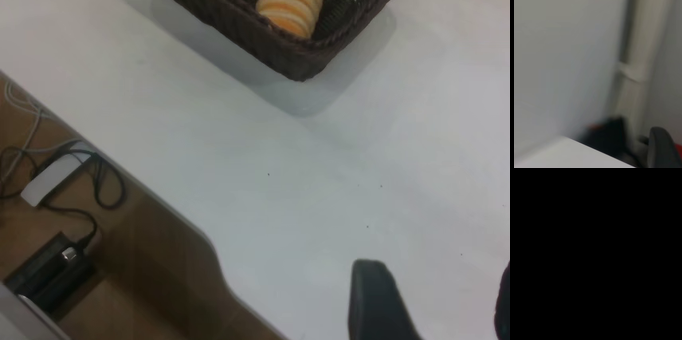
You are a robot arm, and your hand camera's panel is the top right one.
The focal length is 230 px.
The actual distance between the point at (652, 65) and the pale pipe at (641, 64) is close to 3.9 inches.
From the camera's viewpoint, the closer of the point at (539, 4) and the pale pipe at (641, 64) is the point at (539, 4).
The point at (652, 65) is at a depth of 54.5 inches.
Between the point at (654, 71) and the point at (558, 112), the greater distance from the camera belongs to the point at (654, 71).
The distance from the point at (551, 140) to the point at (625, 137) is 21.5 inches.
Between the point at (545, 75) and the point at (625, 137), the one that comes first in depth is the point at (545, 75).
